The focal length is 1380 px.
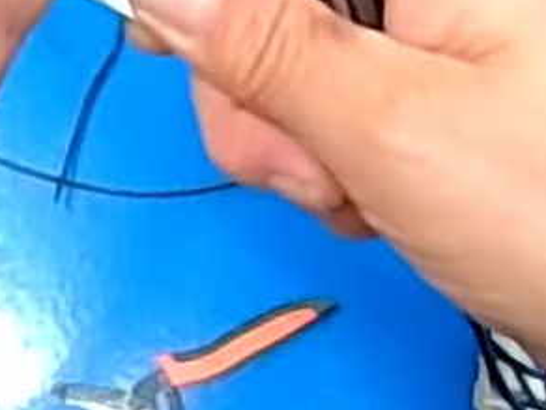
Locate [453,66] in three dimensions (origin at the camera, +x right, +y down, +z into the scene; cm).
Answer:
(3.0, -2.3, 22.6)

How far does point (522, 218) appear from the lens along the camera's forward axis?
0.727ft

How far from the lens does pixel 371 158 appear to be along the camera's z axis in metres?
0.227

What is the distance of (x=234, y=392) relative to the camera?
0.756 metres

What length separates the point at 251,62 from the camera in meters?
0.240

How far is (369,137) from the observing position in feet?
0.742

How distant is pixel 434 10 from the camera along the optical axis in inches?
9.09

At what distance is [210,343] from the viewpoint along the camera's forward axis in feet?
2.489

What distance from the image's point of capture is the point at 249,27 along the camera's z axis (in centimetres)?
23.9

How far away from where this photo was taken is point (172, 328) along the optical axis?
759mm
